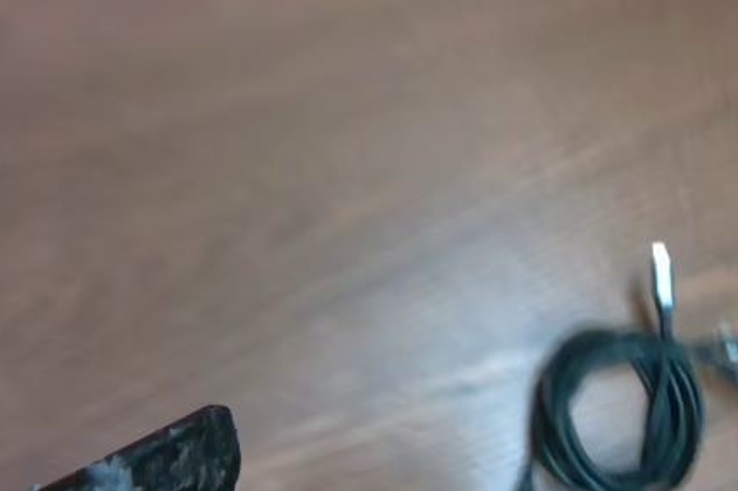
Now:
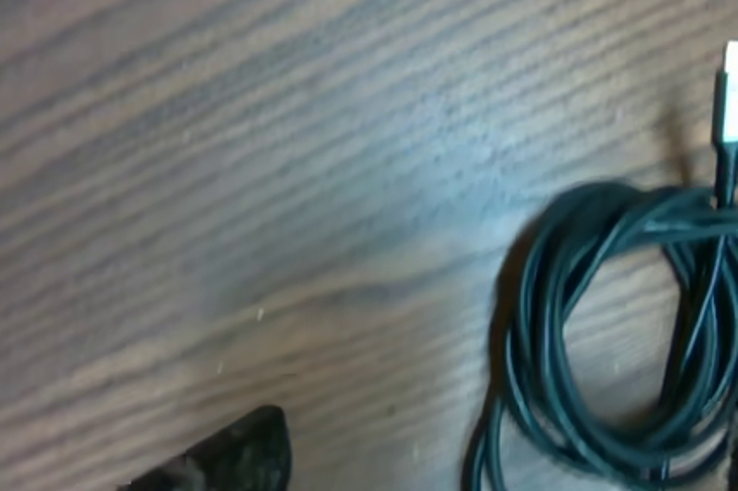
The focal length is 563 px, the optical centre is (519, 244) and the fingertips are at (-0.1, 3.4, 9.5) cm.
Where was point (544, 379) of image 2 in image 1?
[562, 442]
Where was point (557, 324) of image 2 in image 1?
[569, 408]
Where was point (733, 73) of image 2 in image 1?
[659, 263]
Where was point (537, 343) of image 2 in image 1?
[557, 422]
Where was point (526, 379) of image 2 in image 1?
[553, 443]
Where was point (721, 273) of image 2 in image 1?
[668, 375]
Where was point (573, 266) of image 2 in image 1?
[578, 372]
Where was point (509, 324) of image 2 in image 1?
[540, 413]
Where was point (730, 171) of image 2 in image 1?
[666, 321]
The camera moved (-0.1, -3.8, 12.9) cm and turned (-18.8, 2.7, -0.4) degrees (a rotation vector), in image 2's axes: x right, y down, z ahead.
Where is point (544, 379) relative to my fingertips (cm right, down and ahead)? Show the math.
Same point in image 1: (562, 442)
Lens distortion: small
With the camera's turn undone = (562, 442) rotated by (18.8, -2.7, 0.4) degrees = (533, 250)
Shift in y = 250 − 379 = -129 px
Pixels from centre = 250 − 244 = 6 px
Depth = (focal length × move down − pixels from centre × move ahead) / shift = (563 × (-3.8) − 6 × 12.9) / (-129) = (-2139.4 − 77.4) / (-129) = -2216.8 / (-129) = 17.2 cm
Right of the camera = (x − centre x) × depth / focal length = (544 − 519) × 17.2 / 563 = 0.8 cm
Down from the camera = (y − centre y) × depth / focal length = (379 − 244) × 17.2 / 563 = 4.1 cm
From the fingertips = (right, down, depth) − fingertips = (0.8, 4.1, 17.2) − (-0.1, 3.4, 9.5) = (0.9, 0.7, 7.7) cm
If I closed now, would that point be between the fingertips? no
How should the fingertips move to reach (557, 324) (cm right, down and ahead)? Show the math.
Same point in image 1: (569, 408)
Lens distortion: small
With the camera's turn undone = (569, 408) rotated by (18.8, -2.7, 0.4) degrees = (540, 219)
Shift in y = 219 − 324 = -105 px
Pixels from centre = 219 − 244 = -25 px
Depth = (focal length × move down − pixels from centre × move ahead) / shift = (563 × (-3.8) − (-25) × 12.9) / (-105) = (-2139.4 − (-322.5)) / (-105) = -1816.9 / (-105) = 17.3 cm
Right of the camera = (x − centre x) × depth / focal length = (557 − 519) × 17.3 / 563 = 1.2 cm
Down from the camera = (y − centre y) × depth / focal length = (324 − 244) × 17.3 / 563 = 2.5 cm
From the fingertips = (right, down, depth) − fingertips = (1.2, 2.5, 17.3) − (-0.1, 3.4, 9.5) = (1.3, -0.9, 7.8) cm
If I closed now, would that point be between the fingertips? no
